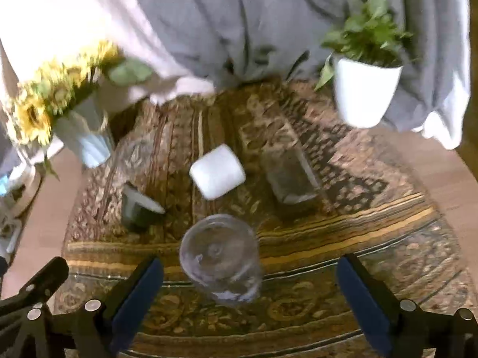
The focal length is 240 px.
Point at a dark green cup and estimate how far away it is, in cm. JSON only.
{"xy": [139, 208], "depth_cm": 30.6}
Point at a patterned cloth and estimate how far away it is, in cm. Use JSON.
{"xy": [284, 315], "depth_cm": 24.9}
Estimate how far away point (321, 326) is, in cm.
23.4
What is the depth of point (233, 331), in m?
0.24
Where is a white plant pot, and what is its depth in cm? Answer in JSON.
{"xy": [364, 93], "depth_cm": 37.5}
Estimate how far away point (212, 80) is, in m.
0.53
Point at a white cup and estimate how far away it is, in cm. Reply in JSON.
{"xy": [217, 171], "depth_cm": 33.3}
